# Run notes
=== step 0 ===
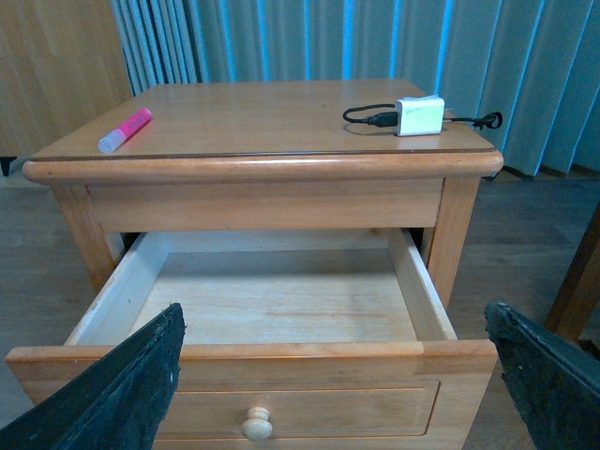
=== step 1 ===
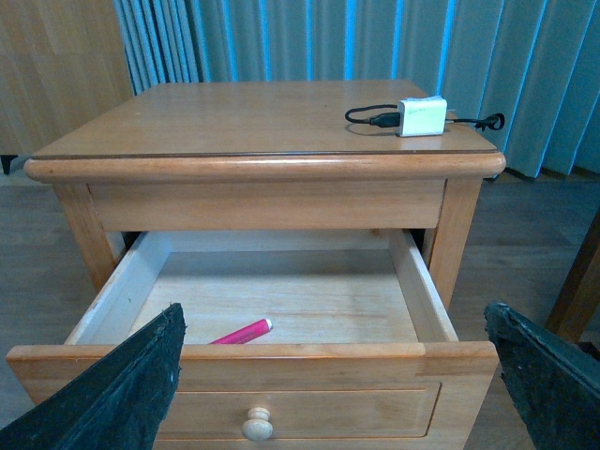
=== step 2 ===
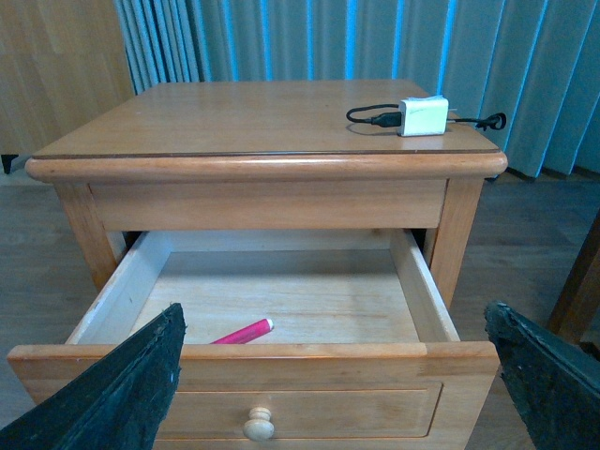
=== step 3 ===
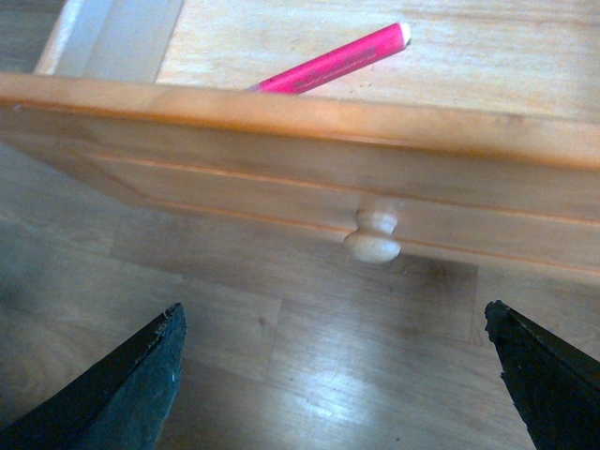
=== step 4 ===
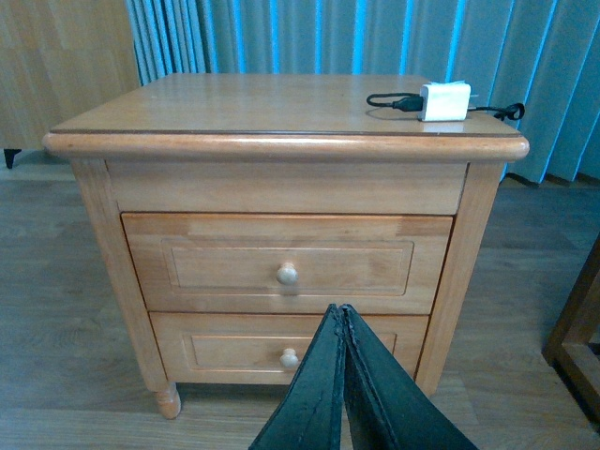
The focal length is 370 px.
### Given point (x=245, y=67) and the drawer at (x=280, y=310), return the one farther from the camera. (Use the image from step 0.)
point (x=245, y=67)

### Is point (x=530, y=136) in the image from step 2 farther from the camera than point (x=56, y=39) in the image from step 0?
yes

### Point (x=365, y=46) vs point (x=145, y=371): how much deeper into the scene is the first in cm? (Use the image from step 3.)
around 15.1 centimeters

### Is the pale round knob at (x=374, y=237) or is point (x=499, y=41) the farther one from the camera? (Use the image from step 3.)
point (x=499, y=41)

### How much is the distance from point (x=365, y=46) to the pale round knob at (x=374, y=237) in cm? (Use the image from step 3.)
around 13.6 centimeters

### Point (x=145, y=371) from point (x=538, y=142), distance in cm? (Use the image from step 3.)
around 11.3 centimeters

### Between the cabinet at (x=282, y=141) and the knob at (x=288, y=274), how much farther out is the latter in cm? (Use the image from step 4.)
around 7.6 centimeters

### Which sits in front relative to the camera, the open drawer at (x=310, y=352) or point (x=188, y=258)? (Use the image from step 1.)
the open drawer at (x=310, y=352)

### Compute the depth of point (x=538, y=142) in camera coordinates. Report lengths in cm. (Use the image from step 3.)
around 10.0 centimeters

